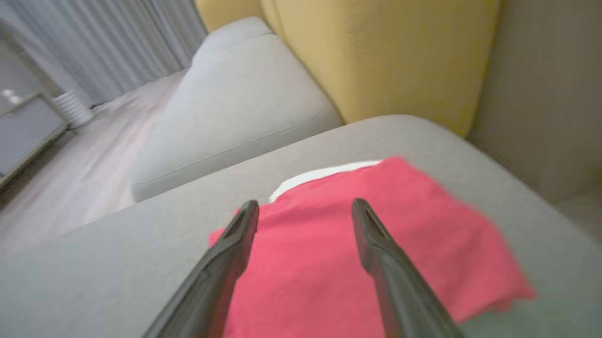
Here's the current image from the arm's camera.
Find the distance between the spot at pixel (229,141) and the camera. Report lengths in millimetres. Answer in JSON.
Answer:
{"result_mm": 523}
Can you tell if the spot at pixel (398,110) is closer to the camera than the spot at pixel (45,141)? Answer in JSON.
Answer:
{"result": true}
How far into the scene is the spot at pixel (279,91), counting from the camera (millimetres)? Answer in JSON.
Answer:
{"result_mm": 609}
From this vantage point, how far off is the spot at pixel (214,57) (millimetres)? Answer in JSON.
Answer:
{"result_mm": 1108}
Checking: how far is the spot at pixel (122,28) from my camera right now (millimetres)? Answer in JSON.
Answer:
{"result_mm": 2698}
